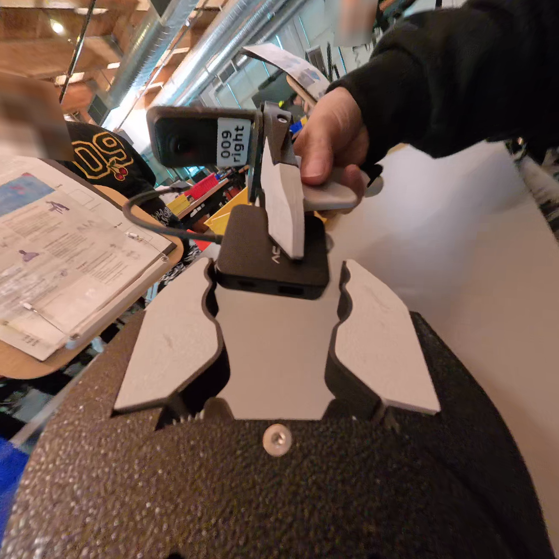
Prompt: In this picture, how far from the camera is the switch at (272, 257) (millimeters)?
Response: 126

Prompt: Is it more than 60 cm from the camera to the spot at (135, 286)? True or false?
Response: false

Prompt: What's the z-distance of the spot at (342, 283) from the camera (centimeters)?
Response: 11.7

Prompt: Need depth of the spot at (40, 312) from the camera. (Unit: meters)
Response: 0.351

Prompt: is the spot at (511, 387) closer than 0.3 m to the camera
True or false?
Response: true

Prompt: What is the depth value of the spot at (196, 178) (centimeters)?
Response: 472.5

